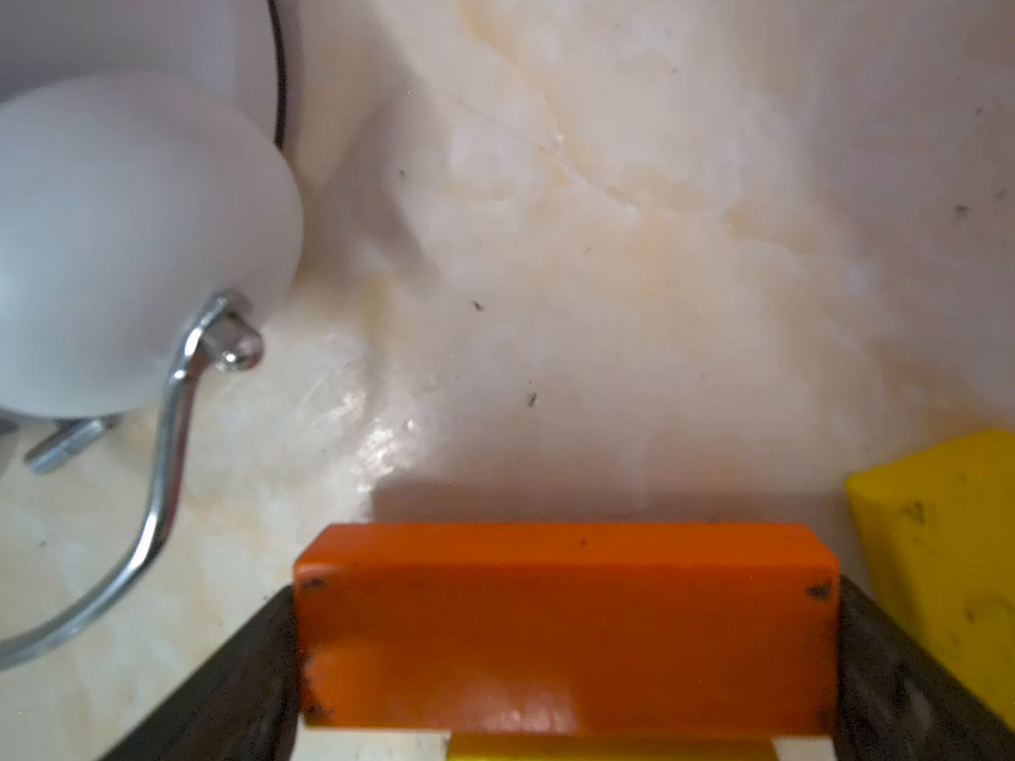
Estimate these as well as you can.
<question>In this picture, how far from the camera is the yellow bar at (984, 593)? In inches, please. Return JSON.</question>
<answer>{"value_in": 3.4}</answer>
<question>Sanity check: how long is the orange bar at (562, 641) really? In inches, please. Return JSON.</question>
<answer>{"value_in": 3.4}</answer>
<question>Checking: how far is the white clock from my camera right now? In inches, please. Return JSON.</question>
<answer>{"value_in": 2.3}</answer>
